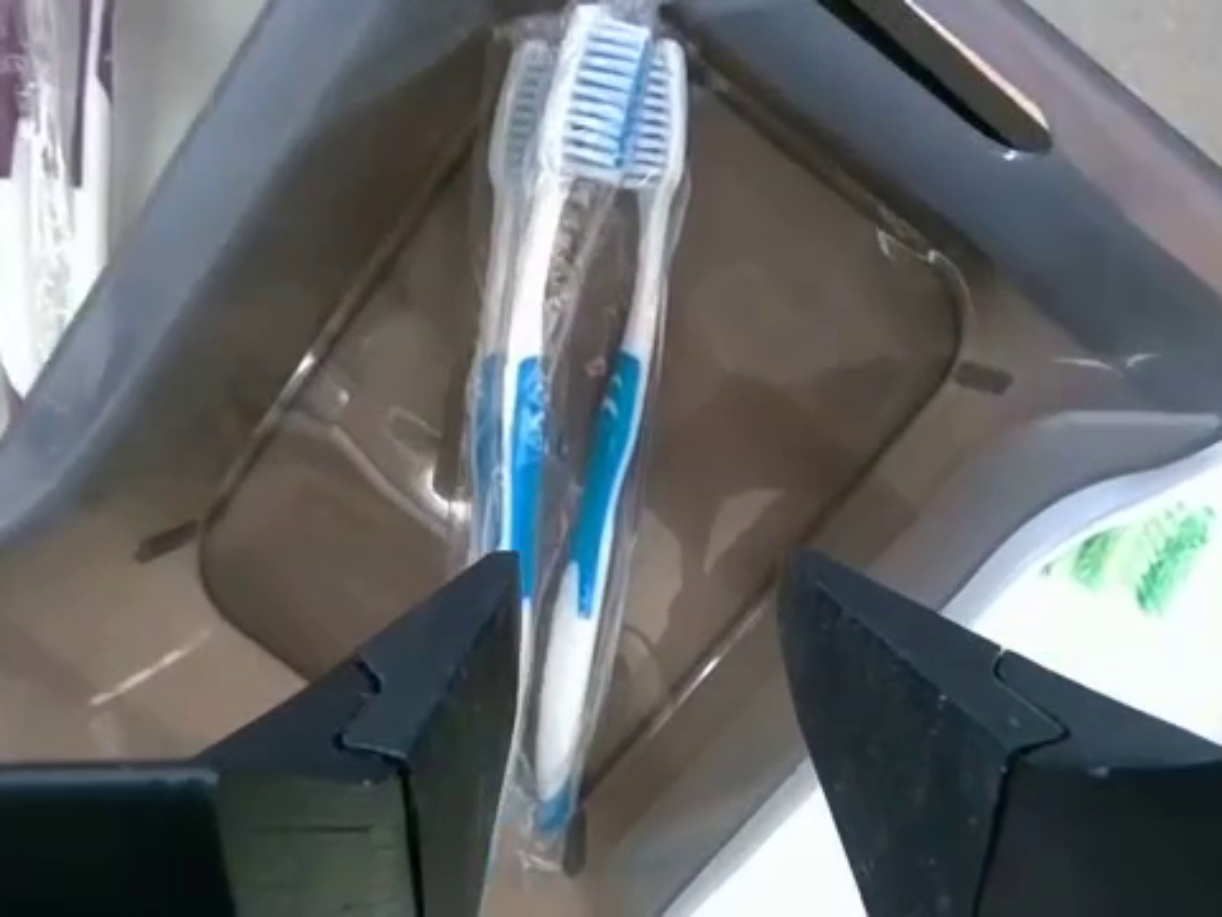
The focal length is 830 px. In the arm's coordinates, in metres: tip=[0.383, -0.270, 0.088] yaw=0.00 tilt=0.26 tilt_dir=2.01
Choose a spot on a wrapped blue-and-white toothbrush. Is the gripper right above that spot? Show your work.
Wrapped blue-and-white toothbrush: at (581, 436)
Going straight down, the gripper lands at: (675, 483)
Error right in the image ≈ -0.020 m
Error up in the image ≈ 0.012 m
Image right, in the arm's axes = (cos(yaw), sin(yaw)) = (cos(0.00), sin(0.00)) = (1.000, 0.000)
Image up, in the arm's axes = (-sin(yaw), cos(yaw)) = (0.000, 1.000)
Move = error right · image right + error up · image up = -0.020 · (1.000, 0.000) + 0.012 · (0.000, 1.000) = (-0.020, 0.012) m
New position = tip + move = (0.383, -0.270) + (-0.020, 0.012) = (0.363, -0.258) m
Distance to move = √((-0.020)² + 0.012²) = 0.023 m
Lined up (within 0.02 m)? 0.023 ≥ 0.02, so no
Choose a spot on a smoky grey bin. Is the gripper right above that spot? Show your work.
Smoky grey bin: at (1052, 230)
Going straight down, the gripper lands at: (675, 483)
Error right in the image ≈ 0.061 m
Error up in the image ≈ 0.051 m
Image right, in the arm's axes = (cos(yaw), sin(yaw)) = (cos(0.00), sin(0.00)) = (1.000, 0.000)
Image up, in the arm's axes = (-sin(yaw), cos(yaw)) = (0.000, 1.000)
Move = error right · image right + error up · image up = 0.061 · (1.000, 0.000) + 0.051 · (0.000, 1.000) = (0.061, 0.051) m
New position = tip + move = (0.383, -0.270) + (0.061, 0.051) = (0.444, -0.219) m
Distance to move = √(0.061² + 0.051²) = 0.080 m
Lined up (within 0.02 m)? 0.080 ≥ 0.02, so no
